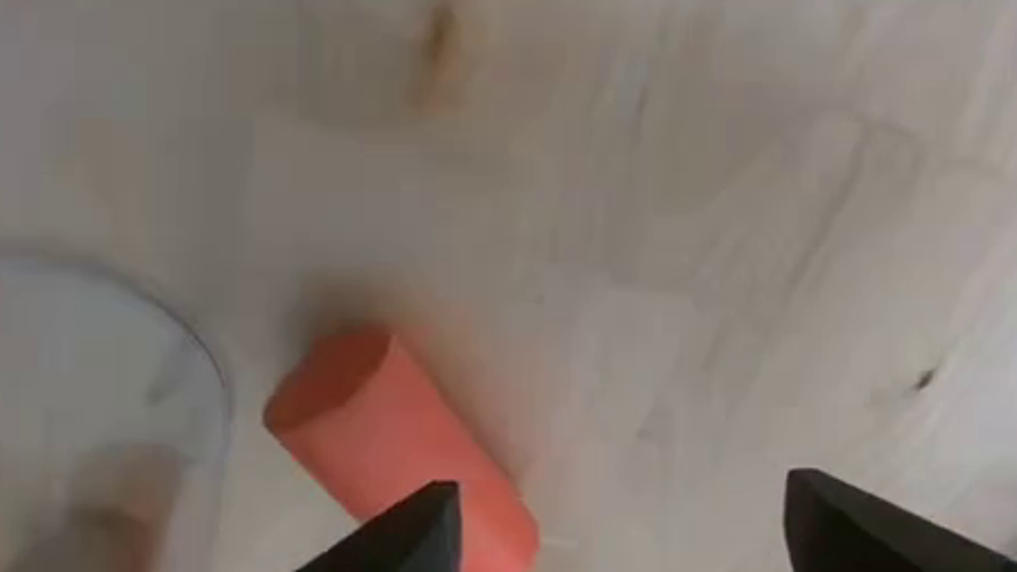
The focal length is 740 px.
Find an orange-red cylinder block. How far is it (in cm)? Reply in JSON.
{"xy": [401, 466], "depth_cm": 14.5}
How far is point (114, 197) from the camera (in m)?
0.13
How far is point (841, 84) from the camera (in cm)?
13.2
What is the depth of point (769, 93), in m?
0.13
